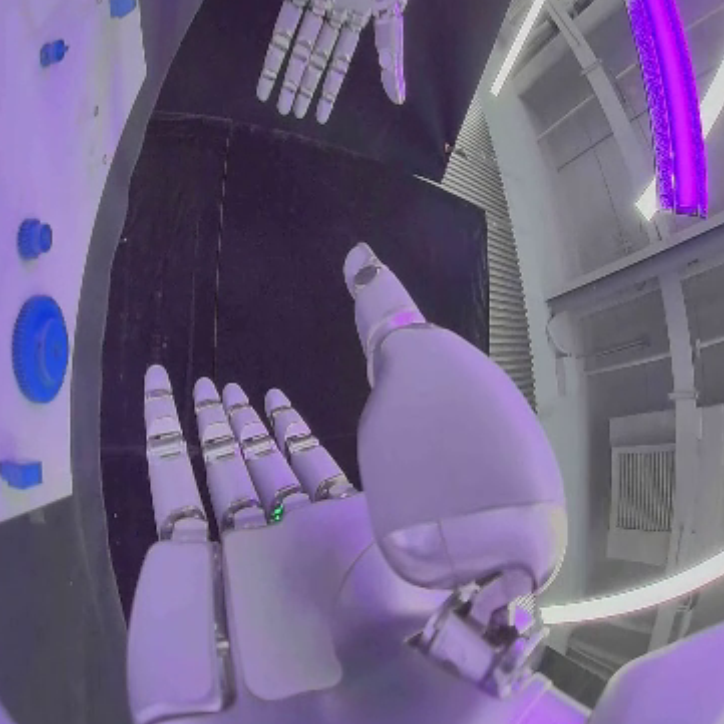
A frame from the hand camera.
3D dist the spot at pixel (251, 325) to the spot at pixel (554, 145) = 2716 mm.
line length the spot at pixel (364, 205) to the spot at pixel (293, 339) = 415 mm.
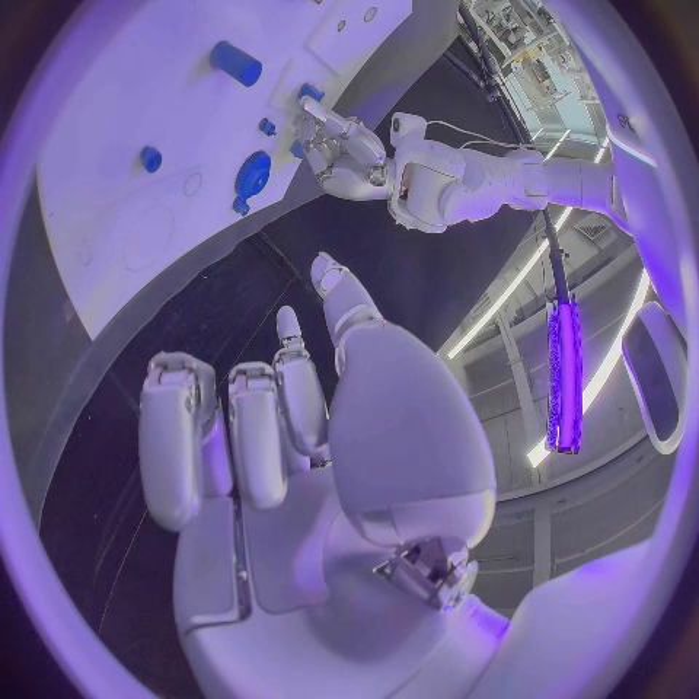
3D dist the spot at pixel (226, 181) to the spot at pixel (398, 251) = 1016 mm.
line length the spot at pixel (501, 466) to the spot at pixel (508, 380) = 910 mm.
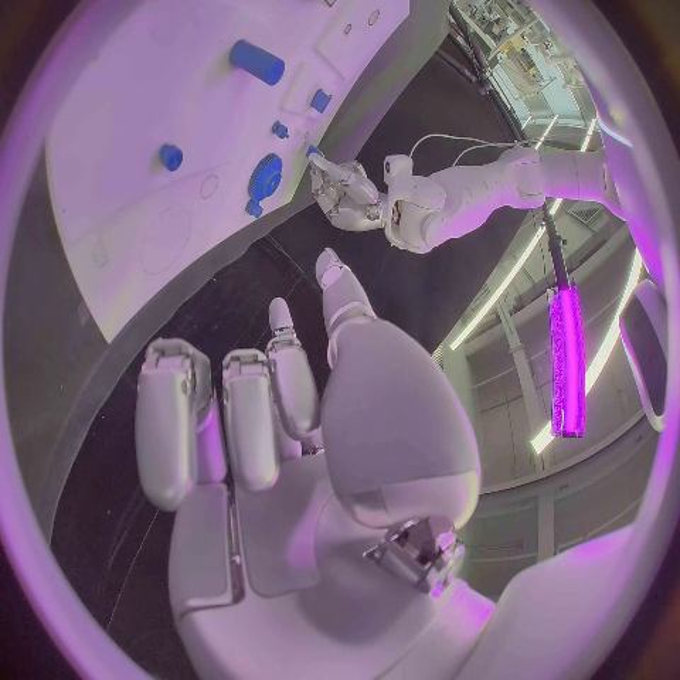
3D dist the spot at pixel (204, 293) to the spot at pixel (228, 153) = 600 mm.
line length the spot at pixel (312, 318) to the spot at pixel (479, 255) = 1140 mm.
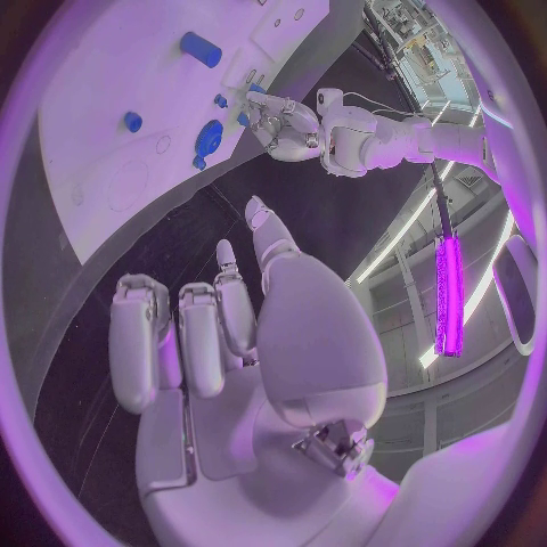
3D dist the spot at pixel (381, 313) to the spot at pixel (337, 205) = 2068 mm.
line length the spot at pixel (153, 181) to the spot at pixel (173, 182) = 59 mm.
